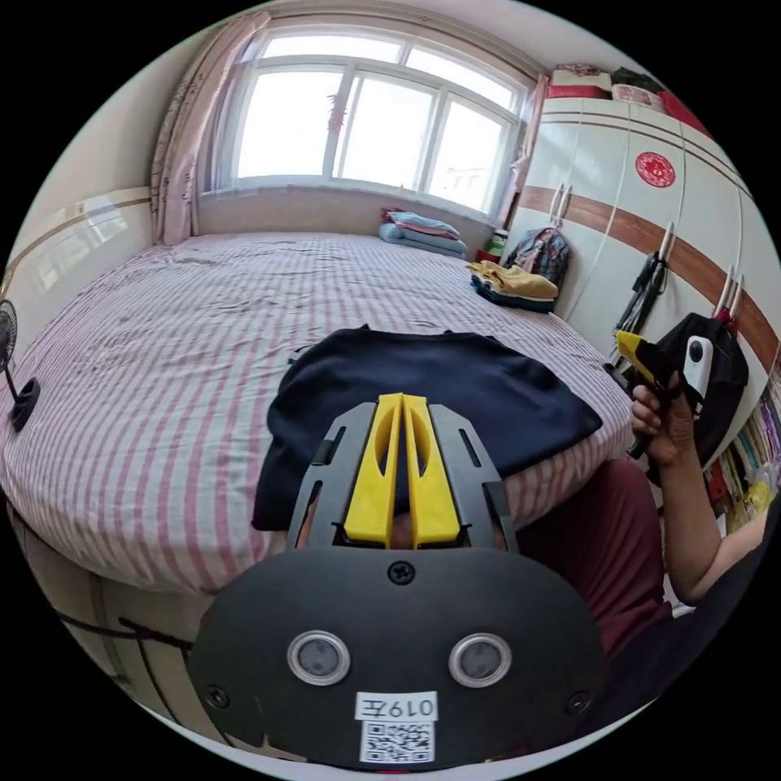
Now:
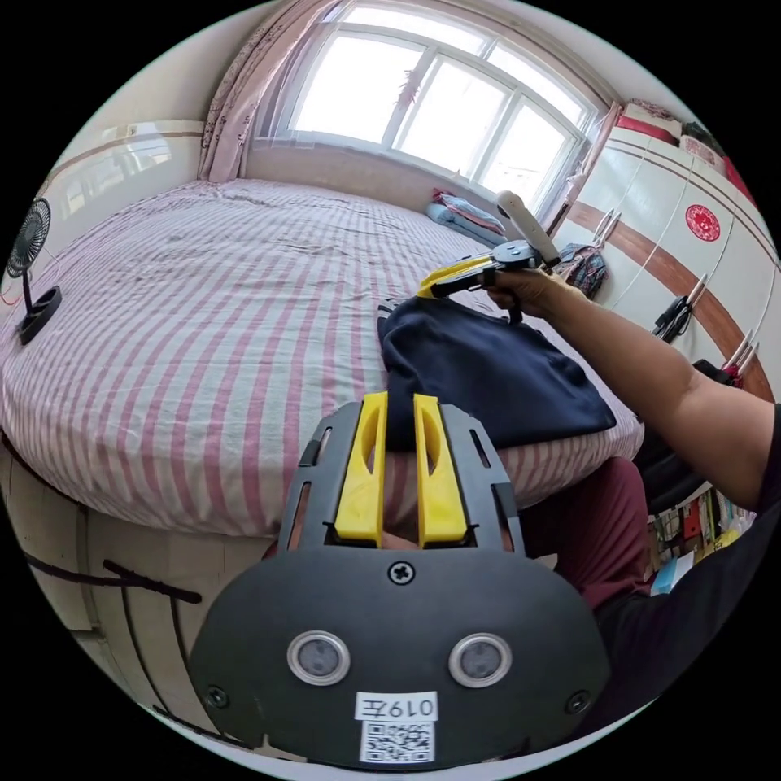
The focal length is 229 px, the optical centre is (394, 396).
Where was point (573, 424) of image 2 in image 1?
[536, 445]
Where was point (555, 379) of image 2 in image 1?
[514, 391]
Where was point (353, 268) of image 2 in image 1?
[276, 318]
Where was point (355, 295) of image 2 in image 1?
[272, 351]
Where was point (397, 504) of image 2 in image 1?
hidden
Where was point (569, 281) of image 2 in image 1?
[533, 269]
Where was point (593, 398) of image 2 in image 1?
[566, 401]
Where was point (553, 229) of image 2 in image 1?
[509, 221]
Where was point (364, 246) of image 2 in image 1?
[297, 288]
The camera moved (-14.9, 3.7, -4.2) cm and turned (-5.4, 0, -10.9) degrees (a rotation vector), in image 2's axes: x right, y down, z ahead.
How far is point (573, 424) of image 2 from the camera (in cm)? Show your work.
Same point in image 1: (536, 445)
Lens distortion: too large to triangulate
Depth by eye: about 38.6 cm
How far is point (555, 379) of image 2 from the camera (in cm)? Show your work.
Same point in image 1: (514, 391)
Lens distortion: too large to triangulate
Depth by eye: about 49.1 cm
